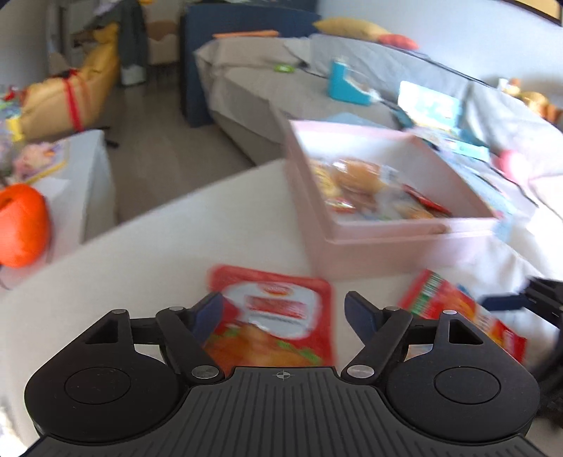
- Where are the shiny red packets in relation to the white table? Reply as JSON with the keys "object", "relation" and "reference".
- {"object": "shiny red packets", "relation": "on", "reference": "white table"}
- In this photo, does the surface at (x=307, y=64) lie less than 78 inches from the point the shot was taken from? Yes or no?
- yes
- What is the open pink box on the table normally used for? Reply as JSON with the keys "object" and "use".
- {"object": "open pink box", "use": "holding and storing small items"}
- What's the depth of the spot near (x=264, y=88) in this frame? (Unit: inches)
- about 39.8 inches
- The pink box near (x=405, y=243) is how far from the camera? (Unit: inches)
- about 7.9 inches
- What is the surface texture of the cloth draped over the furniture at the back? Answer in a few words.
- Wrinkled, with loose folds
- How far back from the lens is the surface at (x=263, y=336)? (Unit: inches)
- about 6.4 inches
